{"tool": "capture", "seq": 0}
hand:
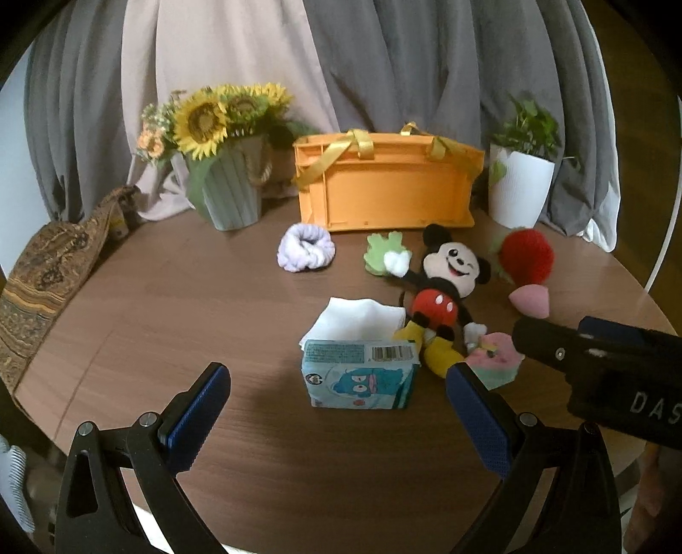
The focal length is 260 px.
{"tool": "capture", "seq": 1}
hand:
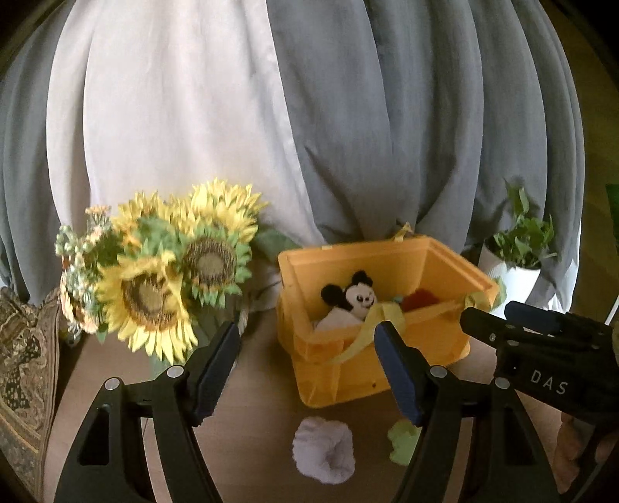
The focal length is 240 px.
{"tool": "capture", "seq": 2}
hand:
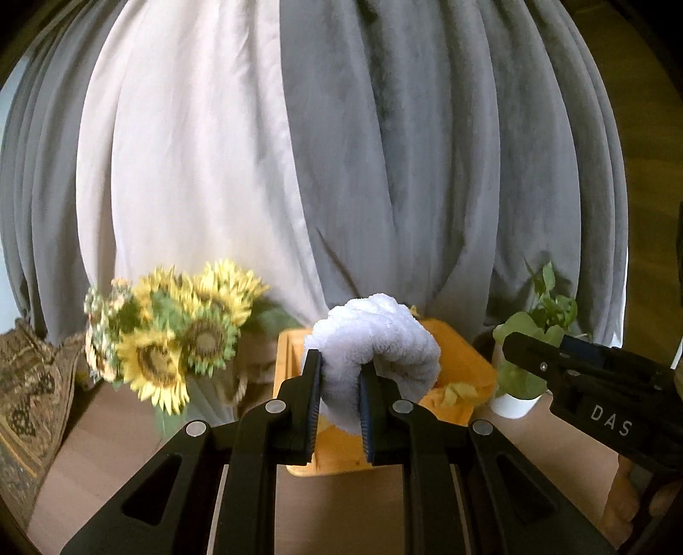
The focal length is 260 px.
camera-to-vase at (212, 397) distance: 304 millimetres
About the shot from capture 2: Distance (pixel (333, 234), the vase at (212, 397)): 309 millimetres
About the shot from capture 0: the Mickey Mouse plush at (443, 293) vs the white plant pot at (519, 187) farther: the white plant pot
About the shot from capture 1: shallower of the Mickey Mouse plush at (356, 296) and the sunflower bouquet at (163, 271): the sunflower bouquet
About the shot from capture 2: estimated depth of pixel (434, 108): 340 millimetres
